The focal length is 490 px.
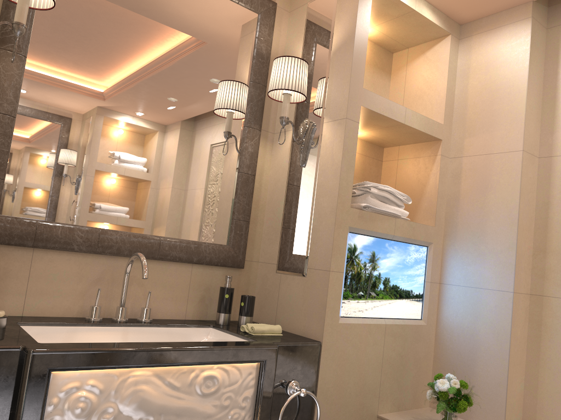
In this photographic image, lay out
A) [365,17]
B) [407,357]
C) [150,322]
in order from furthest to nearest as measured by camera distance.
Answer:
1. [407,357]
2. [365,17]
3. [150,322]

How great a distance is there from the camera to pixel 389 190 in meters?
2.18

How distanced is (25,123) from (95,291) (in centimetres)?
66

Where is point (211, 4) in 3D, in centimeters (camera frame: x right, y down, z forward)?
(-31, -93, 218)

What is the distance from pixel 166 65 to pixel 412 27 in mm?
1279

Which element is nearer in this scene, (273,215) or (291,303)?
(291,303)

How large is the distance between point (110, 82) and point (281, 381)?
132 centimetres

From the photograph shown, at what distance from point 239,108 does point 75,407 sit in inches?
56.4

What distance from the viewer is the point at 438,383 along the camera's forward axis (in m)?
2.01

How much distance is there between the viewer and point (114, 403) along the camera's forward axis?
1.40 meters

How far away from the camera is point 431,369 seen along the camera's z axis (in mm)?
2374

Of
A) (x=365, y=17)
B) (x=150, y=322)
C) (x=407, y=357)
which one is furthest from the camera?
(x=407, y=357)

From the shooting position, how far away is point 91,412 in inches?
53.4

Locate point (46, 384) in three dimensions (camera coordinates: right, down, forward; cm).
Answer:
(-61, 45, 126)

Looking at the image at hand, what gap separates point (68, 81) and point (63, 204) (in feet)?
1.50

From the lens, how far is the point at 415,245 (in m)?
2.34

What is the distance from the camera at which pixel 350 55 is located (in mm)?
2070

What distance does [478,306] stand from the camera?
7.36ft

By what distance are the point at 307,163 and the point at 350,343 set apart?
800mm

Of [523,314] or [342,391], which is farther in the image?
[523,314]

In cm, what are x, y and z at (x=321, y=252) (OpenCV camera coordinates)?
(17, 18, 202)

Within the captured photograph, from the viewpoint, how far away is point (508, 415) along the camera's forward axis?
2086 millimetres

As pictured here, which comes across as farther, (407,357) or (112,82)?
(407,357)
